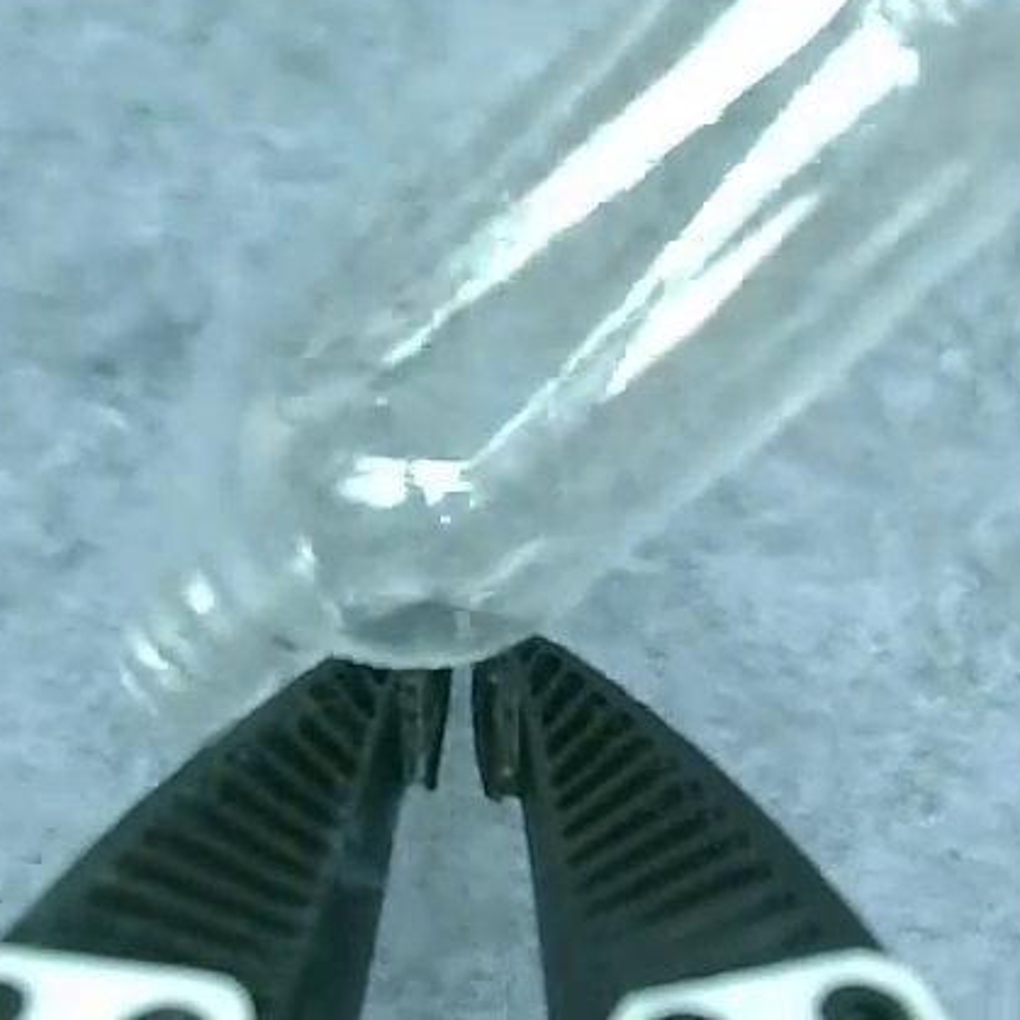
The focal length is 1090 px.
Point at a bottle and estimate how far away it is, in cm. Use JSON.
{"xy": [814, 105], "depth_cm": 11.6}
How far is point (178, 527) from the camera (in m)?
0.12
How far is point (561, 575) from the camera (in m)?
0.13
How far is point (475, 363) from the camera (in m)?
0.12
